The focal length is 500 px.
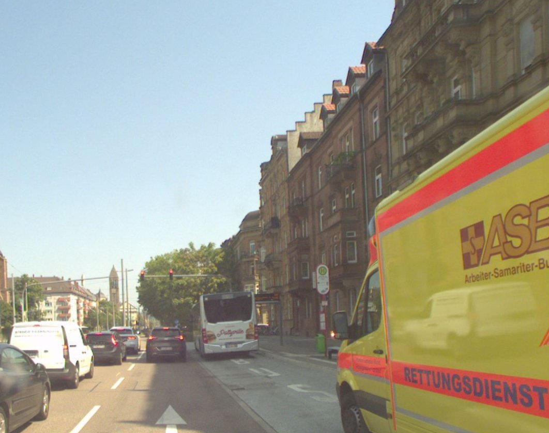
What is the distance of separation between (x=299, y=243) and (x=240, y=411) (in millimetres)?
37725

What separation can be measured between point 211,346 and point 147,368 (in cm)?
412

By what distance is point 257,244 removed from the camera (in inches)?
3129

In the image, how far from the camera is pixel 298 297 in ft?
158

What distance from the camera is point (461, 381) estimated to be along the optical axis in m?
3.71

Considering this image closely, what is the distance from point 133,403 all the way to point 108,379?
5.22m

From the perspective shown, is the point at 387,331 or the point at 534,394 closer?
the point at 534,394

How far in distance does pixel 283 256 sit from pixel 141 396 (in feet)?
149

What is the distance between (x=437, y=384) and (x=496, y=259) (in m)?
1.09

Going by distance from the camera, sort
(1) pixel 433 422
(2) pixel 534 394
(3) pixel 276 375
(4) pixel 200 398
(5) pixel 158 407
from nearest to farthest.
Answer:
(2) pixel 534 394, (1) pixel 433 422, (5) pixel 158 407, (4) pixel 200 398, (3) pixel 276 375

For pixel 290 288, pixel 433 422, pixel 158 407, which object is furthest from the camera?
pixel 290 288

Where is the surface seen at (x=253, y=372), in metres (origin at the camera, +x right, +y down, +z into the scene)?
(-0.61, 4.91, 15.99)

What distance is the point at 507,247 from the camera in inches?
135

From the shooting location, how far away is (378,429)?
5.46 metres

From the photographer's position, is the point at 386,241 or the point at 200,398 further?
the point at 200,398

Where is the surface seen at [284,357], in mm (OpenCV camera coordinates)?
(422, 5450, 19824)

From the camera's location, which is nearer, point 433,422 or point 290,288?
point 433,422

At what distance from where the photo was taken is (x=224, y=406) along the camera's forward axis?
9354mm

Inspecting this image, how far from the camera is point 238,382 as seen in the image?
43.8 ft

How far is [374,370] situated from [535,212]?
2.79m

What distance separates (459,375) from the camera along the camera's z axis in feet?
12.4

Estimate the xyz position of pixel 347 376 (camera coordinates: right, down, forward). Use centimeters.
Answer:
(87, 193, 630)

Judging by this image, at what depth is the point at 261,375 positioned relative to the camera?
1486 centimetres
